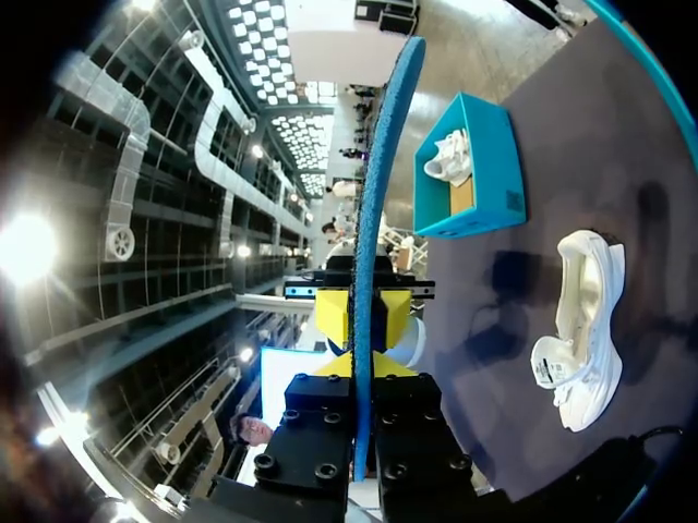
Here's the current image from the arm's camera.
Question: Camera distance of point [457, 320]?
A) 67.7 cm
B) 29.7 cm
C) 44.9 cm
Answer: A) 67.7 cm

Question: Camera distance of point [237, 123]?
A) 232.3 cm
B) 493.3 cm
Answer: B) 493.3 cm

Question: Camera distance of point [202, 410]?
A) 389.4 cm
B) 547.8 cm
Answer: A) 389.4 cm

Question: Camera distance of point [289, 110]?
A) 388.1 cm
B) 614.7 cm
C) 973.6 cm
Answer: B) 614.7 cm

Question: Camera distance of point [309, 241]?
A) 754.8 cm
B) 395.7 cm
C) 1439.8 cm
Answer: A) 754.8 cm

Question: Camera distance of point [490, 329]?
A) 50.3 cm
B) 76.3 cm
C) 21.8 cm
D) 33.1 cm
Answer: A) 50.3 cm

